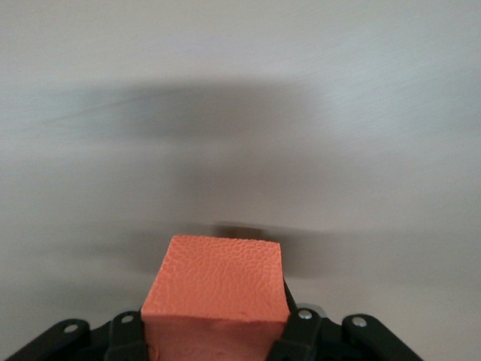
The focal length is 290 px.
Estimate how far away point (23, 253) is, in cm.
20.5
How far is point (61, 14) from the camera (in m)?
0.163
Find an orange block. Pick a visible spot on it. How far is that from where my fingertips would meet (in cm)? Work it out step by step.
Where the fingertips would meet: at (223, 287), depth ≈ 16.4 cm
Orange block: at (214, 306), depth ≈ 11.6 cm
Forward = object depth - fingertip depth = 11.6 - 16.4 = -4.8 cm
Right of the fingertips ≈ 0.0 cm
Down from the fingertips ≈ -1.0 cm
Total distance = sqrt(forward^2 + right^2 + down^2) = sqrt((-4.8)^2 + 0.0^2 + (-1.0)^2) = 4.9 cm
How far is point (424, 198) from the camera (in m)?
0.163
